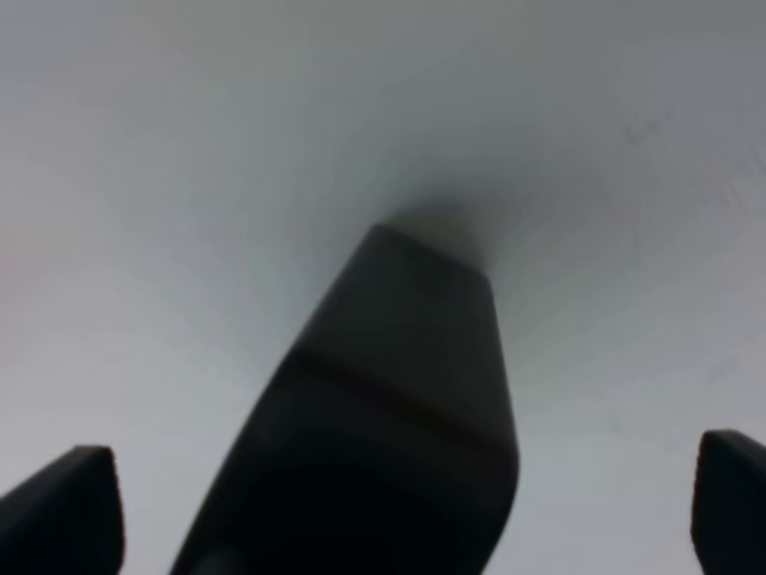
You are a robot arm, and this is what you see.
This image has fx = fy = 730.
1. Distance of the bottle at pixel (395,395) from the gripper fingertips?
3.3 centimetres
